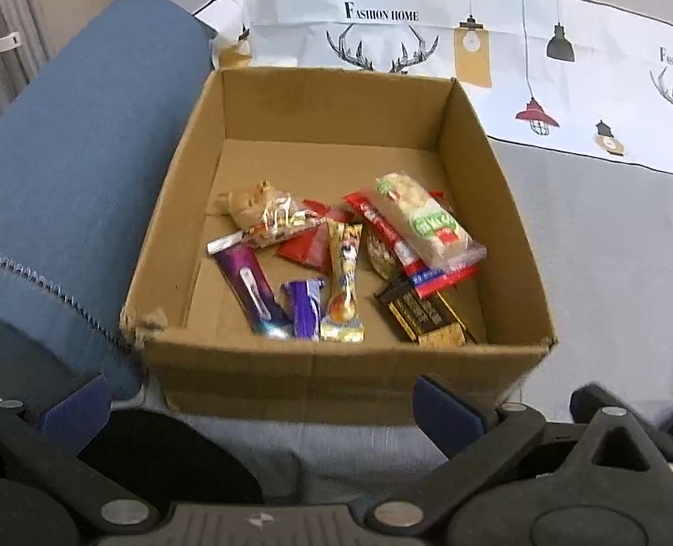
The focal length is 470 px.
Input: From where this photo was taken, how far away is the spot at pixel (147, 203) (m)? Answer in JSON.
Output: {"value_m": 0.383}
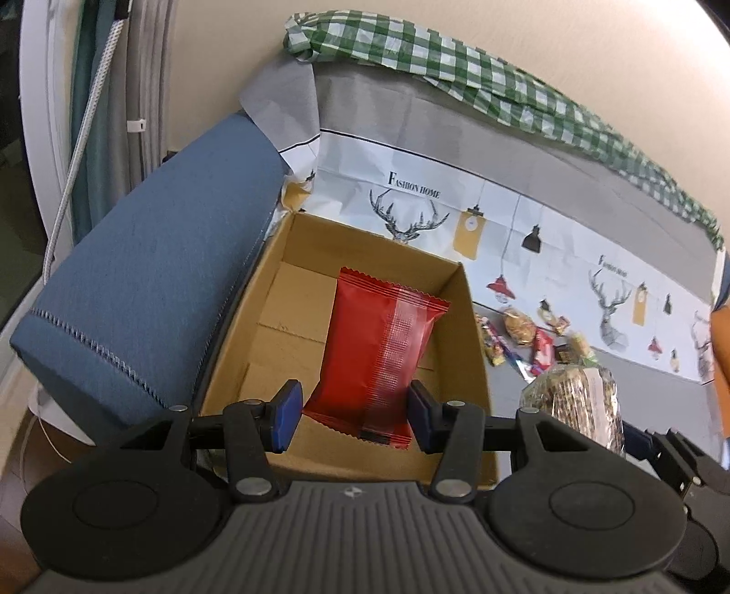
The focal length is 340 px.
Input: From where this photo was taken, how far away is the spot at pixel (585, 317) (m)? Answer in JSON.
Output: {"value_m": 0.709}
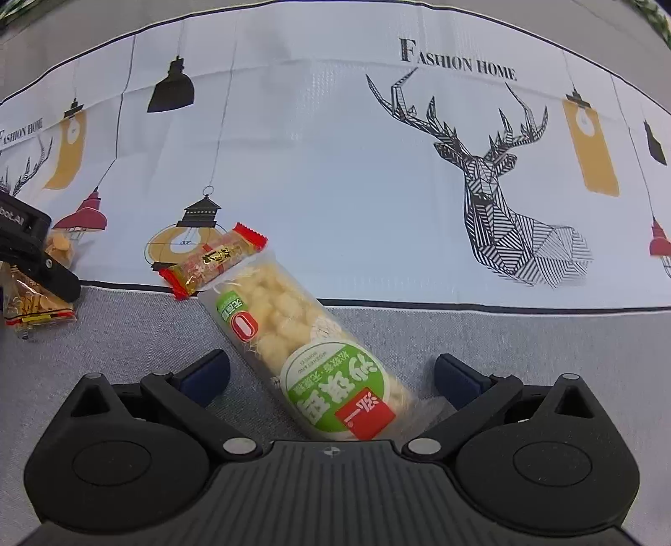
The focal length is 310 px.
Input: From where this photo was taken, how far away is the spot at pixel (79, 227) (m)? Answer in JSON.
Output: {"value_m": 0.211}
